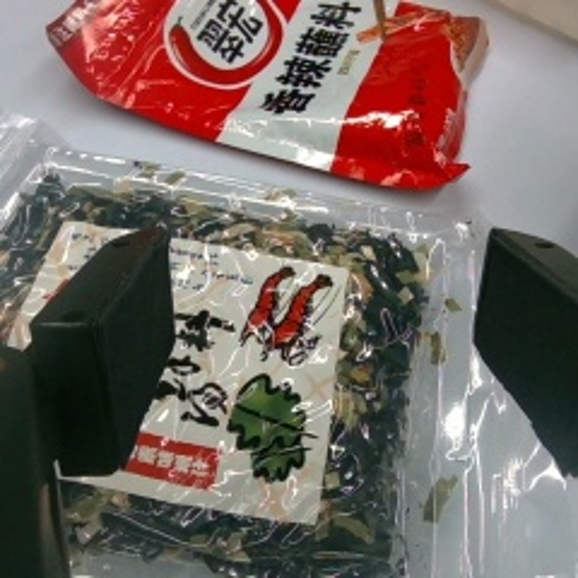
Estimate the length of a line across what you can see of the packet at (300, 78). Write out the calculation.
Physical span ≈ 20.4 cm
Endpoints: (52, 39), (463, 105)
Span in pixels = sqrt((463 - 52)^2 + (105 - 39)^2) = 416 px
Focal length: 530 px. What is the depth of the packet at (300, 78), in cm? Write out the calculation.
Distance from the camera = focal length * physical span / span in pixels = 530 * 20.4 / 416 = 26.0 cm
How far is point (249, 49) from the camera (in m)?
0.293
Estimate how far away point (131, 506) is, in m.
0.162
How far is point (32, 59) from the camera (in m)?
0.284
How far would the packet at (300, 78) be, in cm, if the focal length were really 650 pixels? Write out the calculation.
Distance from the camera = focal length * physical span / span in pixels = 650 * 20.4 / 416 = 31.9 cm
